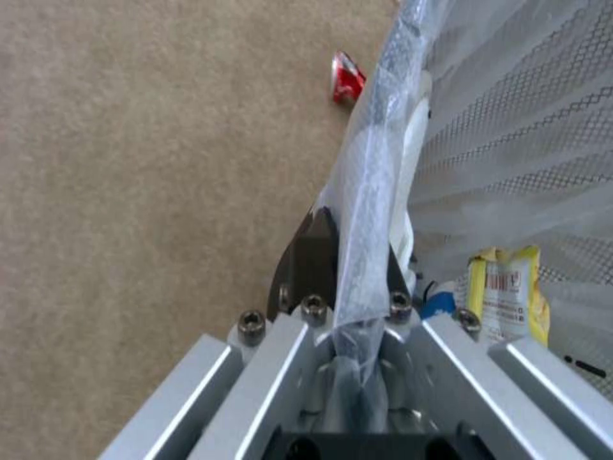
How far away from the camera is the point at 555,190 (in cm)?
18.1

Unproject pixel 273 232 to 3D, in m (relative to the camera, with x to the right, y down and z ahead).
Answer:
(-0.039, 0.000, 0.386)

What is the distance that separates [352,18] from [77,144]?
0.43 m

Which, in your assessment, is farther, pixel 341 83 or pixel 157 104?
pixel 341 83

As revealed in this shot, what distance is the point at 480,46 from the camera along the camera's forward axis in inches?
6.44

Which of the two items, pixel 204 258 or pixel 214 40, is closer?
pixel 204 258

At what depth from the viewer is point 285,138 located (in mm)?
430

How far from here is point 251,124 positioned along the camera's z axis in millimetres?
423

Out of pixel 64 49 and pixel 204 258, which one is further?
pixel 64 49

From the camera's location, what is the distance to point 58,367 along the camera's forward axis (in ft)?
0.96

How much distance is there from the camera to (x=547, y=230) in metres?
0.19

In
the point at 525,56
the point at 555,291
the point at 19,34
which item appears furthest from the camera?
the point at 19,34

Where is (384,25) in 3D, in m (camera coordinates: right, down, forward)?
(0.141, -0.277, 0.554)

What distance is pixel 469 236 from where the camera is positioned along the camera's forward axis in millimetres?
237

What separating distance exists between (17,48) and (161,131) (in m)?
0.18

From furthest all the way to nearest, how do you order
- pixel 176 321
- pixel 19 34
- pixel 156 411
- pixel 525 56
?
pixel 19 34 → pixel 176 321 → pixel 525 56 → pixel 156 411

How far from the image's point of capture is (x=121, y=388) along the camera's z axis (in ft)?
0.98

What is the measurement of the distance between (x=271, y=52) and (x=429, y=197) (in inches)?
12.66

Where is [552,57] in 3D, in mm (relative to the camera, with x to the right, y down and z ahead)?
(124, -66, 155)

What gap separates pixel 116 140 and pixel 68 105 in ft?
0.21

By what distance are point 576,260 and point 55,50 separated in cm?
54.4

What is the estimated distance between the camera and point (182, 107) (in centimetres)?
40.3

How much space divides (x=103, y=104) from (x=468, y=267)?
0.42 metres
